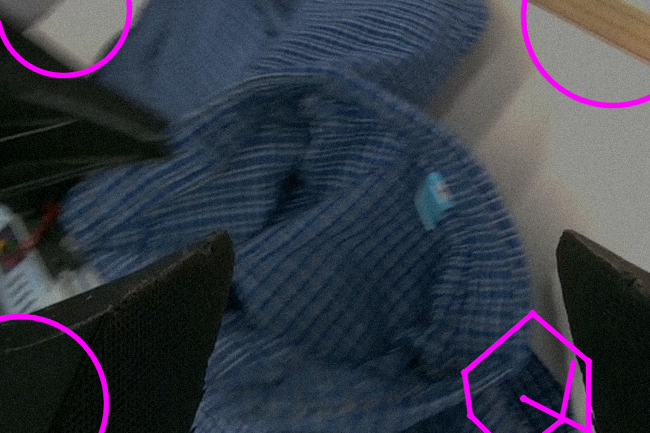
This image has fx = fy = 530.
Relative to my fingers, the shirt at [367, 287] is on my left.
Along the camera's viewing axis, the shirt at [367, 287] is 27 centimeters out.
